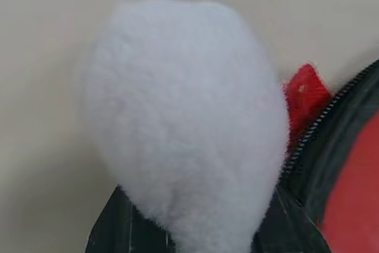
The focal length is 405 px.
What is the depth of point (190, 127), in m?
0.06
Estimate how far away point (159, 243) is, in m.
0.06
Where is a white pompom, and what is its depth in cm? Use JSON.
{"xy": [182, 146], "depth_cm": 6.0}
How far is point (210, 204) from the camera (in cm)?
6.2
